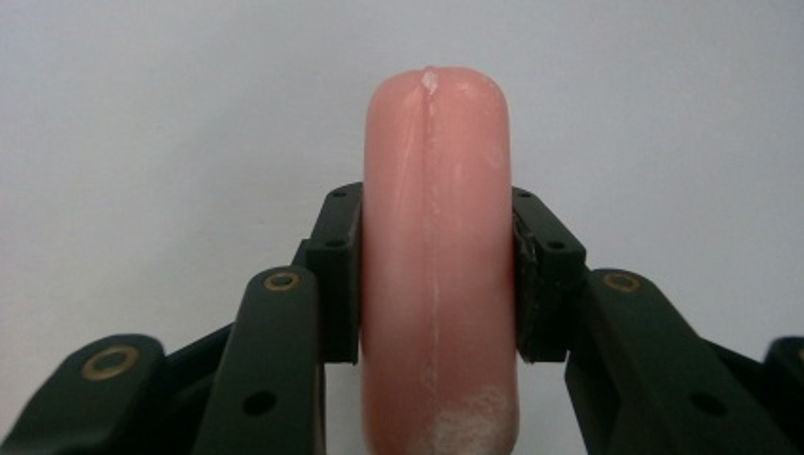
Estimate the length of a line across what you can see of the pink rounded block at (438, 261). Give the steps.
Real size ≈ 2.9 cm
Edge pixels: (362, 264), (512, 260)
Size in the image = √((512 − 362)² + (264 − 260)²) = 150 px
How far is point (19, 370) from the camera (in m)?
0.142
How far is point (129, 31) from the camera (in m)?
0.171
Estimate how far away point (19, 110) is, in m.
0.160
